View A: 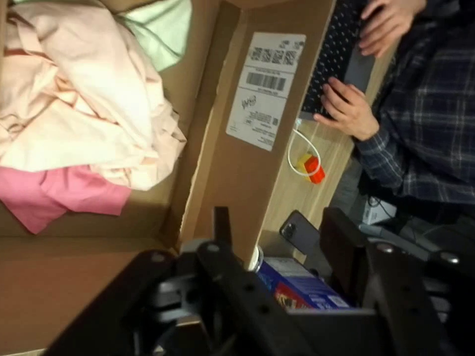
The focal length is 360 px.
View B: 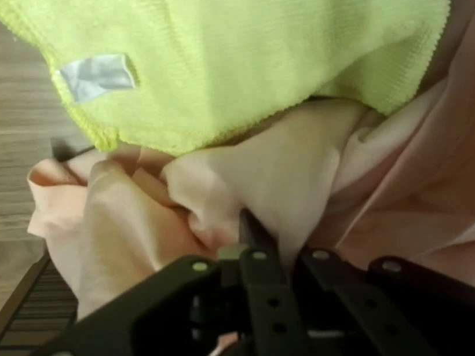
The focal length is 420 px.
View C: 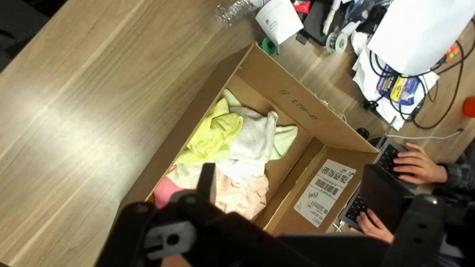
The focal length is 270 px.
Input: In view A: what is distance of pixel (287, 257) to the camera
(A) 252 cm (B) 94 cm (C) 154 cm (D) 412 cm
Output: (B)
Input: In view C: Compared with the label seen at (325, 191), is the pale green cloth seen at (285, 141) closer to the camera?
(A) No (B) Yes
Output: (A)
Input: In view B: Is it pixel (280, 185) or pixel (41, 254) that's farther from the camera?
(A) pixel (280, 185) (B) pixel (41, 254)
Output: (B)
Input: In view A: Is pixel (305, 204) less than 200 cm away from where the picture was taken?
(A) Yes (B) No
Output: (A)
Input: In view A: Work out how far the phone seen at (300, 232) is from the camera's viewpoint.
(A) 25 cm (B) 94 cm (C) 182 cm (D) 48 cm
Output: (B)
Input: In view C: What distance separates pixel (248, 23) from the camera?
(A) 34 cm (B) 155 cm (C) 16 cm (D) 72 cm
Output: (D)
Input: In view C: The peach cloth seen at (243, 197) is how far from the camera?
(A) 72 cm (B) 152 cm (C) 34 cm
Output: (A)
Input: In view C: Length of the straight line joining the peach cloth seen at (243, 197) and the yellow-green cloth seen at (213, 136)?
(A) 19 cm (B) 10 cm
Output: (A)
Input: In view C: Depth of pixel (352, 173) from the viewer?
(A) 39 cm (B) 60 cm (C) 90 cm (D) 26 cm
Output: (B)
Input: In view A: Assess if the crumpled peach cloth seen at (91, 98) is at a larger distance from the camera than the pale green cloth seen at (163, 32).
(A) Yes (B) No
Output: (B)
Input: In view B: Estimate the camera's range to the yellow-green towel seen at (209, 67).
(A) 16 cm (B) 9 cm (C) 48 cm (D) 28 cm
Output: (A)
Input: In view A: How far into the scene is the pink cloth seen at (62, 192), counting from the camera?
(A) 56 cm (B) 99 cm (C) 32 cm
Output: (A)
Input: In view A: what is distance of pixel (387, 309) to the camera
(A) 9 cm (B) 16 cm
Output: (A)
